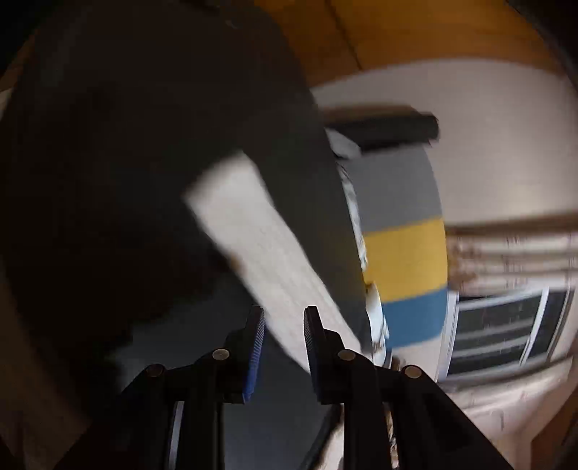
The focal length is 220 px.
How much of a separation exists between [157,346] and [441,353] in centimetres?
194.0

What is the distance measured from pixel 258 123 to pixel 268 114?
0.129 feet

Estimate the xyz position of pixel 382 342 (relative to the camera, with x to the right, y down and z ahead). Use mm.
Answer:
(503, 465, 997)

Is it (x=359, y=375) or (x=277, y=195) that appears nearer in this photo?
(x=359, y=375)

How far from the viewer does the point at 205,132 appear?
0.527ft

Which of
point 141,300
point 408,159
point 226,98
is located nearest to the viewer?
point 141,300

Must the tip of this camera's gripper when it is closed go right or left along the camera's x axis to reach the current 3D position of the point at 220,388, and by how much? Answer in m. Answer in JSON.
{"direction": "left", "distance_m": 0.022}

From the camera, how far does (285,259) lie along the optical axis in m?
0.230

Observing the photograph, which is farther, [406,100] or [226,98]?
[406,100]

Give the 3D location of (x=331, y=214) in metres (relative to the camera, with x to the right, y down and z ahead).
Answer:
(0.081, -0.064, 0.378)

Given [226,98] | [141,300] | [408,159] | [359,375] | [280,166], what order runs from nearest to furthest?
[359,375] → [141,300] → [226,98] → [280,166] → [408,159]

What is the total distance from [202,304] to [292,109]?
0.343 m

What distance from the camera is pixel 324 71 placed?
885mm

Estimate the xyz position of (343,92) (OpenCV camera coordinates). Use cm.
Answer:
(34.8, -95.1, 103.9)

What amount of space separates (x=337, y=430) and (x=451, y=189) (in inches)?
50.60

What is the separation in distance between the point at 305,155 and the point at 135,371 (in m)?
0.339

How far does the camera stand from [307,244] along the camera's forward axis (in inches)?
11.05

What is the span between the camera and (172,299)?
4.68 inches

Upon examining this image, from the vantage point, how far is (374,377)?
0.204 ft

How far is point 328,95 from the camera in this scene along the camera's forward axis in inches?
42.61

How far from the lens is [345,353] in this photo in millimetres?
79

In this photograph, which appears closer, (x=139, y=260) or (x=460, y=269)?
(x=139, y=260)

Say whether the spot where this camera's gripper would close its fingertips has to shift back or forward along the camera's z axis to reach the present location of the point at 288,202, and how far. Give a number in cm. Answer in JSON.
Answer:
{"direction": "forward", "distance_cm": 12.4}

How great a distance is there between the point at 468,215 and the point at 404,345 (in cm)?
86.9

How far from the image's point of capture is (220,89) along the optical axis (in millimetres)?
178

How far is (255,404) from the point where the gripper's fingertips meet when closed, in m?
0.098

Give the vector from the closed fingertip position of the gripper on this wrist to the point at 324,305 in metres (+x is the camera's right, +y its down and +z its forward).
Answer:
(0.055, 0.038, 0.164)
